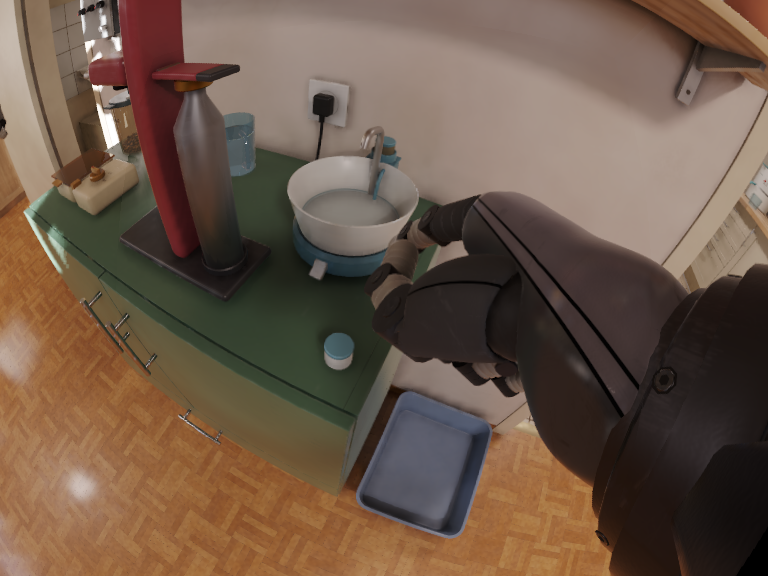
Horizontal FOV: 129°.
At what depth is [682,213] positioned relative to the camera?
0.425 metres

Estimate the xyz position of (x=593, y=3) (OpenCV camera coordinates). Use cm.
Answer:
(29.0, -39.4, 28.9)

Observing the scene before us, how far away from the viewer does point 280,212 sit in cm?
54.8

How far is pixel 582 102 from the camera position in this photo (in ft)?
1.313

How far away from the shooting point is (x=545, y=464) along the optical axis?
1093mm

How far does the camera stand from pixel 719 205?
371 millimetres

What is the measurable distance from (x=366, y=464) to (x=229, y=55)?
3.996ft

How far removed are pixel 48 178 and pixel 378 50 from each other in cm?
205.3

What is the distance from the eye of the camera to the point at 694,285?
1.970 metres

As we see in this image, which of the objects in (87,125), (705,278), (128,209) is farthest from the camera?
(705,278)

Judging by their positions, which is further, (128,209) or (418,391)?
(418,391)

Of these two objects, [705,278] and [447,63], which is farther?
[705,278]

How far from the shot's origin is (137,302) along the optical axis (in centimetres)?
39.0

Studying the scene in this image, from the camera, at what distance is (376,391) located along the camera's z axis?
49.2cm

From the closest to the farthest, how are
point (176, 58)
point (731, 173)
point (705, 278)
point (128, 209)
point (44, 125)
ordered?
point (176, 58) → point (731, 173) → point (128, 209) → point (44, 125) → point (705, 278)

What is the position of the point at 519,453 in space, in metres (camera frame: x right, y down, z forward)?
(0.515, 0.629, 1.119)

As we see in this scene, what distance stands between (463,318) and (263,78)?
27.58 inches

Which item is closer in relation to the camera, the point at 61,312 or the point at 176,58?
the point at 176,58

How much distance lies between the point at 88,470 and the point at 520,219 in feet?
4.871

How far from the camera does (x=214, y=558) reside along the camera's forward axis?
2.403 ft

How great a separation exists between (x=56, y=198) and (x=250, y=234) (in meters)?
0.558

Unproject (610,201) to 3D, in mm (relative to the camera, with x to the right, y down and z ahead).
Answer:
(389, -149, 483)

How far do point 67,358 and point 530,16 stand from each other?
74.34 inches
